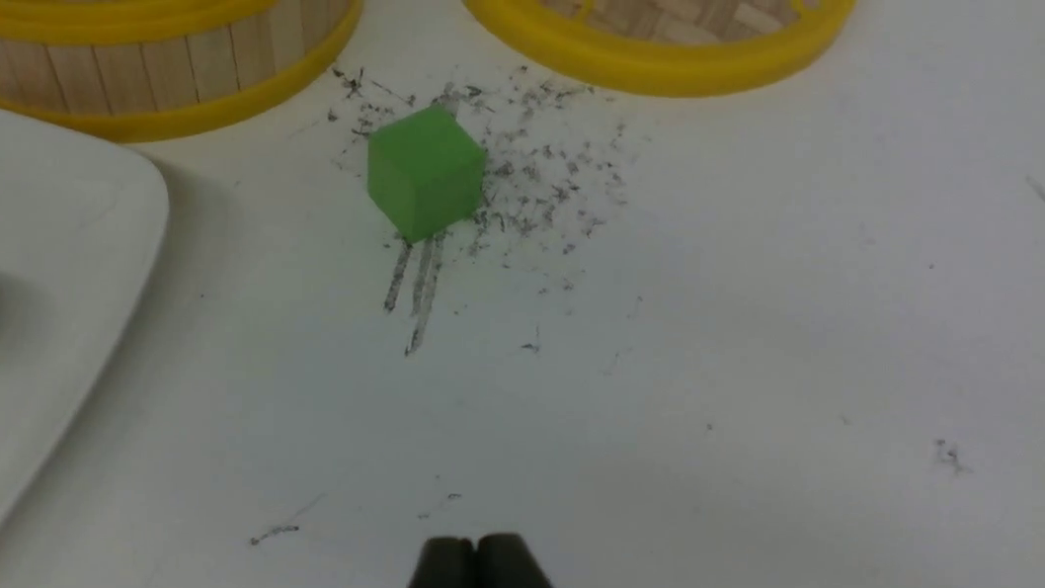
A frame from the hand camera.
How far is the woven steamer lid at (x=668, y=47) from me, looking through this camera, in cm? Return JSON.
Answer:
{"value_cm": 41.1}
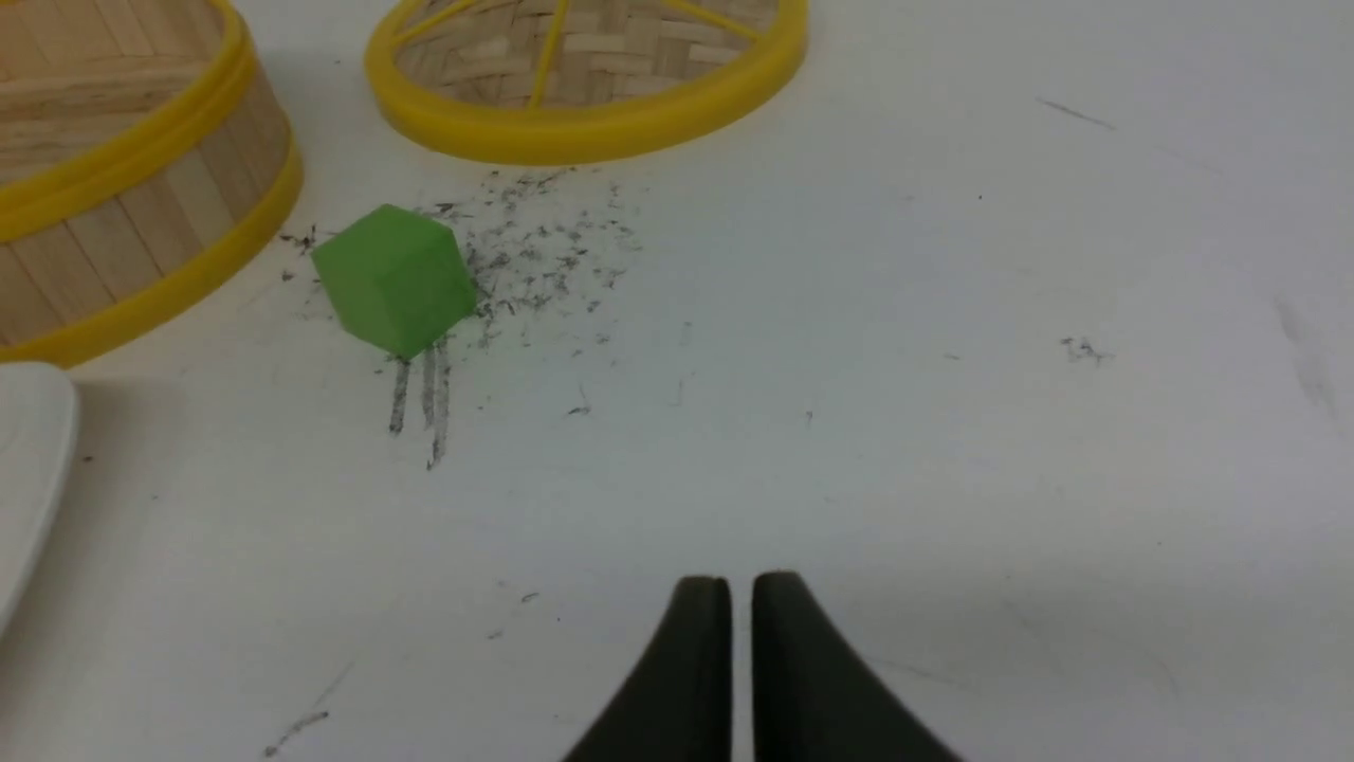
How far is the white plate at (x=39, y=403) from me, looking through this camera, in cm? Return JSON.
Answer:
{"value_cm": 29.5}
